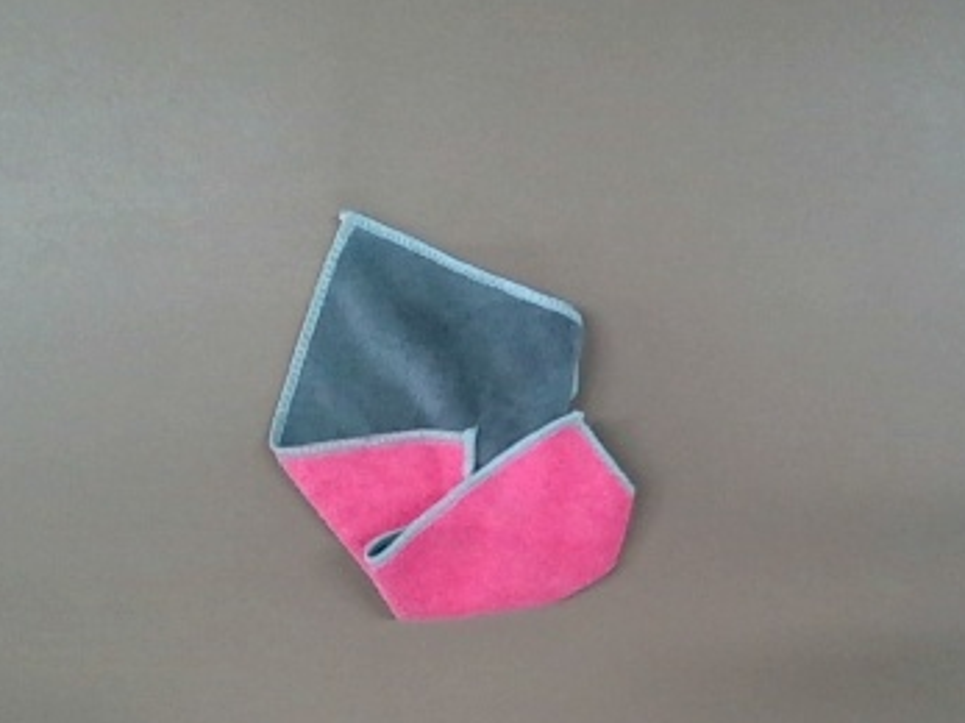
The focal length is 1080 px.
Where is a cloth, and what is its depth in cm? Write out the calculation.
Location: (424, 432)
Edge pixels: (285, 384), (633, 503)
Size in the image = sqrt((633 - 285)^2 + (503 - 384)^2) = 368 px
True size ≈ 18.8 cm
Distance = focal length * true size / size in the image = 1080 * 18.8 / 368 = 55.2 cm
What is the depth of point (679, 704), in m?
0.586
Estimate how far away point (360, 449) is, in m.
0.557
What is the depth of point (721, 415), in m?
0.558
